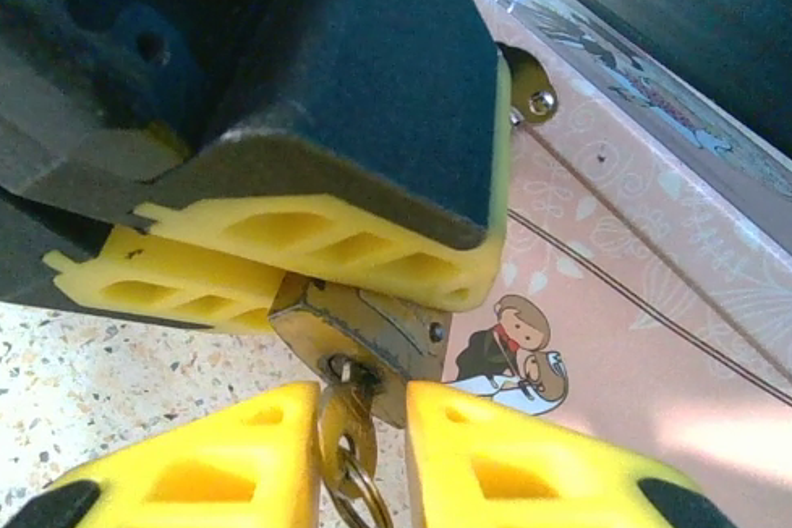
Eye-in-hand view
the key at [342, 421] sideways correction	Left by 3 millimetres
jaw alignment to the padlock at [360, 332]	Left by 0 millimetres and up by 14 millimetres
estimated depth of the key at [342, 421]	86 millimetres
